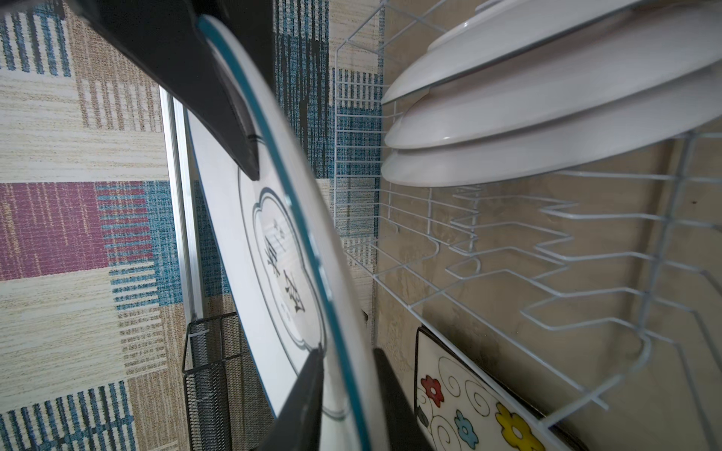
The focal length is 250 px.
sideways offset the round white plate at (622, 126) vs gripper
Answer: Right by 0.113 metres.
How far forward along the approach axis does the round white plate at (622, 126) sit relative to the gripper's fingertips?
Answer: About 0.043 metres.
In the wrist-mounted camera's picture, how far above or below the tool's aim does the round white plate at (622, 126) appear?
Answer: Up by 0.073 metres.
